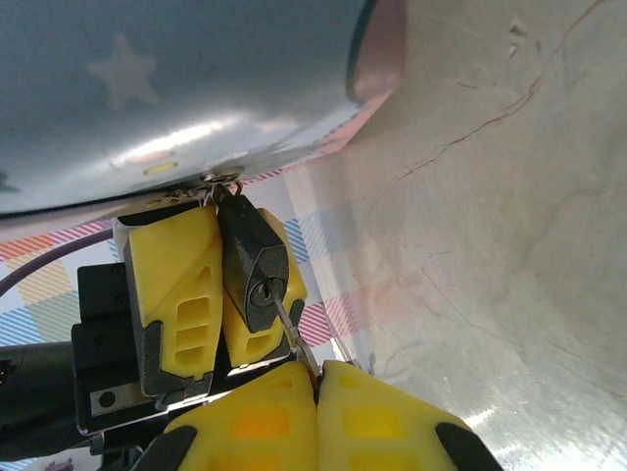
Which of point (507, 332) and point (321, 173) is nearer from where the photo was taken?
point (507, 332)

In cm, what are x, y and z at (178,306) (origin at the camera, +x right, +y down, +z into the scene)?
(-4.0, 2.1, 11.7)

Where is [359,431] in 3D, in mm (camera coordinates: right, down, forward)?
(9, 34, 67)

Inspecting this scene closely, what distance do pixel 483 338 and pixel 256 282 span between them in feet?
0.221

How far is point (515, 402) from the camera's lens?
0.341 ft

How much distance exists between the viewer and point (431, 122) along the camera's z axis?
10.1 cm

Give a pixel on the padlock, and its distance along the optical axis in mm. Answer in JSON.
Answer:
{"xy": [253, 265], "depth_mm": 99}

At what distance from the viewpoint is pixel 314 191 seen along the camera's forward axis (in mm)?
346

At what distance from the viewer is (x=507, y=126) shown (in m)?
0.072

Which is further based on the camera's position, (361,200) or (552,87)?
(361,200)

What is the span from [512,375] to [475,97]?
7.2cm

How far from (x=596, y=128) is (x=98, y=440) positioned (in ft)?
0.916

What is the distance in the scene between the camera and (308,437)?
60 mm

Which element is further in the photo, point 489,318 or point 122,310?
point 122,310

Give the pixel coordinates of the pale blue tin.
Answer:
(176, 88)

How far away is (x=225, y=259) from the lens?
4.51 inches

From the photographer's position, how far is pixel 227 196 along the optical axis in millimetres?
114

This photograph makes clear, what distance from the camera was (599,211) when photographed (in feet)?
0.192

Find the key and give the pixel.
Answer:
[294,339]

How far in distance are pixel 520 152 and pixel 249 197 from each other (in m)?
0.662
